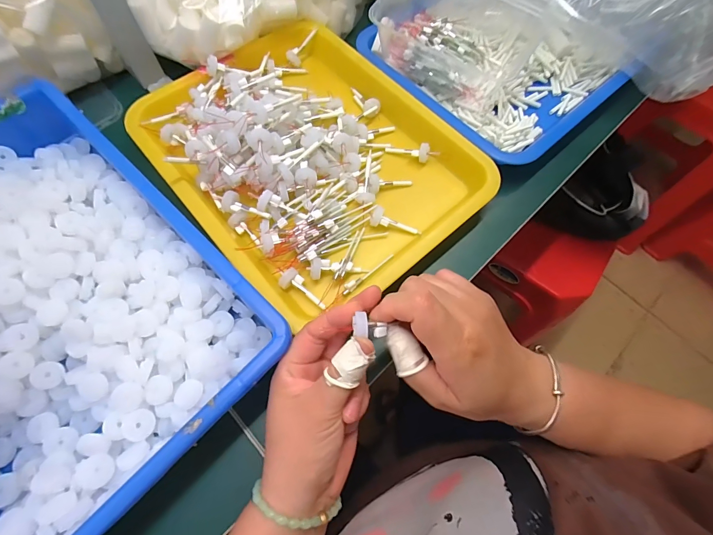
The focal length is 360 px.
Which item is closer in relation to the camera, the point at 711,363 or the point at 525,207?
the point at 525,207

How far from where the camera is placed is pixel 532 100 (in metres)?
0.424

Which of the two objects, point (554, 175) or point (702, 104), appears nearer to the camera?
point (554, 175)

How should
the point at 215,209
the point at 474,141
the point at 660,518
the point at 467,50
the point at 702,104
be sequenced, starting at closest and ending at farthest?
the point at 660,518, the point at 215,209, the point at 474,141, the point at 467,50, the point at 702,104

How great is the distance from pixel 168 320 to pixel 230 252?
0.074 meters

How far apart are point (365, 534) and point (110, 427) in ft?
0.678

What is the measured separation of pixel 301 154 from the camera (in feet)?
1.100

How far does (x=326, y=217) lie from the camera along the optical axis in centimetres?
34.9

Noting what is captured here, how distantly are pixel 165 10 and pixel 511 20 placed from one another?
408 millimetres

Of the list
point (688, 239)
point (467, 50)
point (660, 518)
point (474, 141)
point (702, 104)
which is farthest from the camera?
point (688, 239)

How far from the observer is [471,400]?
23.2 cm

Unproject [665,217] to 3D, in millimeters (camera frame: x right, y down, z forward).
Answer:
(899, -146, 1038)

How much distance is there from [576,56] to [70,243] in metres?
0.595

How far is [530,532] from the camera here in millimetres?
229

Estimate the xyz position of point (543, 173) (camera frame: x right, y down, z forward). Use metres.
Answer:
(0.205, -0.104, 0.388)

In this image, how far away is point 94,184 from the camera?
12.60 inches

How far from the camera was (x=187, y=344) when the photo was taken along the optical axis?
0.278 meters

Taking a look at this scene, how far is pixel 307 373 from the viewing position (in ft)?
0.850

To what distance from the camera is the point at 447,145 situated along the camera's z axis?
376 mm

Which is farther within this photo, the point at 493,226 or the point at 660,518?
the point at 493,226

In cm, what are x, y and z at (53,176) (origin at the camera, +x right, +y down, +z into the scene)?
(-27.9, -8.4, 32.3)

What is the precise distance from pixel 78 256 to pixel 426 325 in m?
0.291

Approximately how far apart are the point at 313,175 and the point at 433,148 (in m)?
0.141
